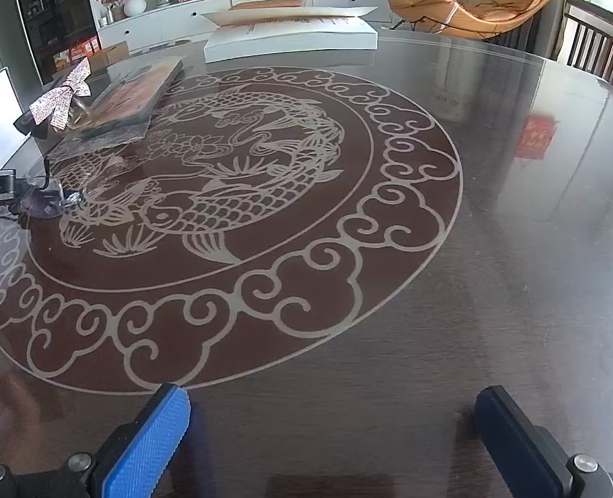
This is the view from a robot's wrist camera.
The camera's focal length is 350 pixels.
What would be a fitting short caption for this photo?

Round patterned tabletop with gripper

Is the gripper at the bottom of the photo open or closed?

The gripper is open.

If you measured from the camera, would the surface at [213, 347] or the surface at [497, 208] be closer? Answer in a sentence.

Between the surface at [213, 347] and the surface at [497, 208], the lens is nearest to the surface at [213, 347].

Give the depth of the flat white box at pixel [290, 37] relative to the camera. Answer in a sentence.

Along the camera's viewing axis, the flat white box at pixel [290, 37] is 36.2 cm out.

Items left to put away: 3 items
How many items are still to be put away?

3 items

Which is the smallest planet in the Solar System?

Mercury

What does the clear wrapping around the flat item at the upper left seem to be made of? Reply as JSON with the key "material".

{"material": "plastic"}

